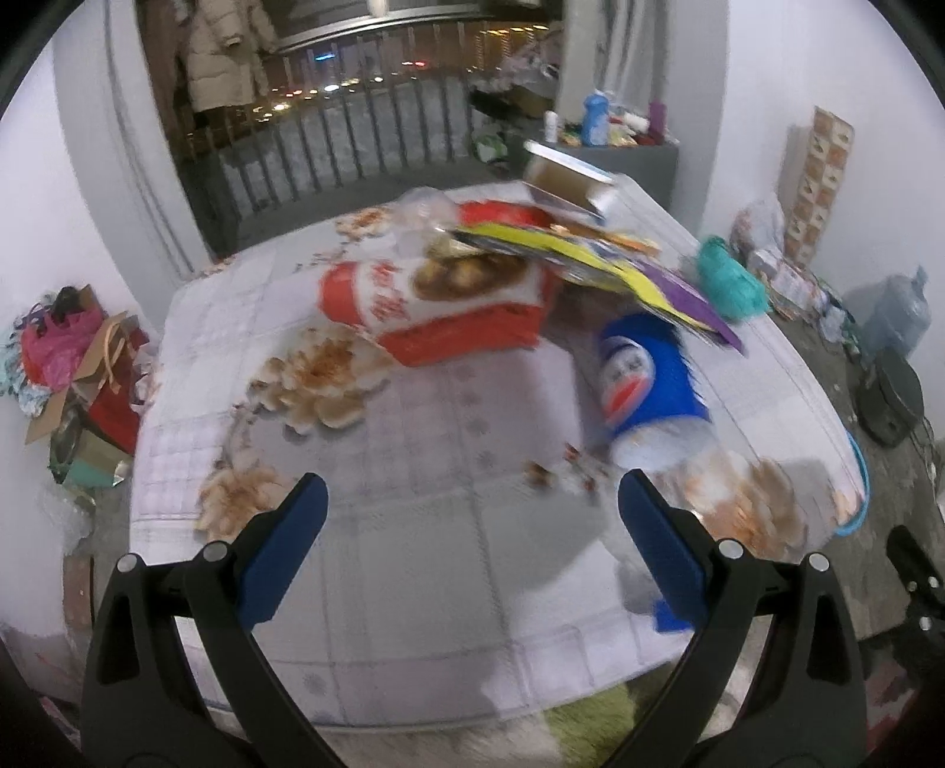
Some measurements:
The depth at the red-and-white snack bag is 22 centimeters.
A ruler laid along the red-and-white snack bag would read about 15 centimeters.
